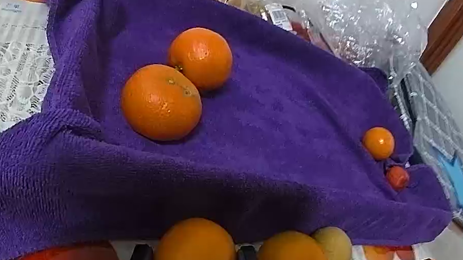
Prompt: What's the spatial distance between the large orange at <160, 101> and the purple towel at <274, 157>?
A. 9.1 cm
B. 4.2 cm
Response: A

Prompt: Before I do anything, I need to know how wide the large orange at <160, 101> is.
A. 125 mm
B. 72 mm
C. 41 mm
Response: C

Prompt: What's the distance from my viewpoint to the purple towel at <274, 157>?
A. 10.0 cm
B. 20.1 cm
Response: B

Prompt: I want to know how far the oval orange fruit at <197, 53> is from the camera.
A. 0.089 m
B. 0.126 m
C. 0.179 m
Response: C

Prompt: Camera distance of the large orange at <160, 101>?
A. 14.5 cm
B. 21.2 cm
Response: A

